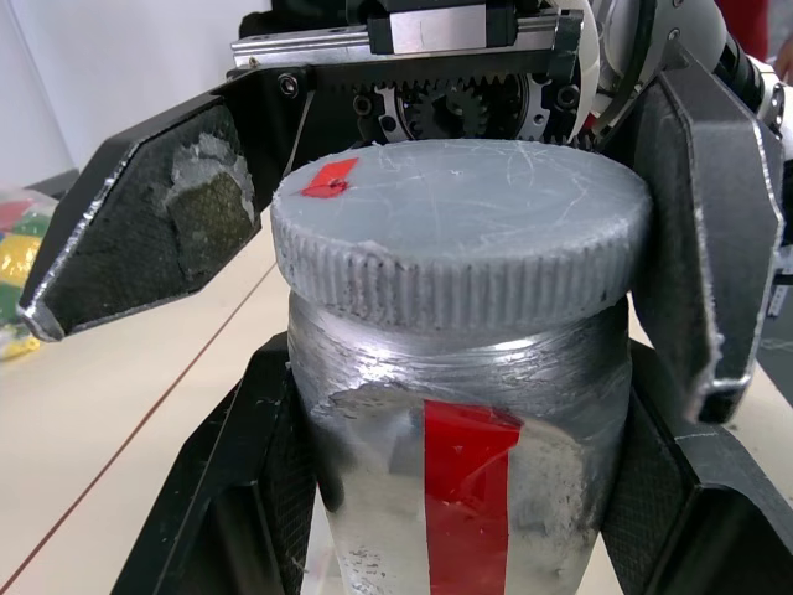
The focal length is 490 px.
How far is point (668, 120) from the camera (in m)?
0.062
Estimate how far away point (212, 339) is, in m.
0.360
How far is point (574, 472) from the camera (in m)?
0.064
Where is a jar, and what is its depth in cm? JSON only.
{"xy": [459, 497], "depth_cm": 6.4}
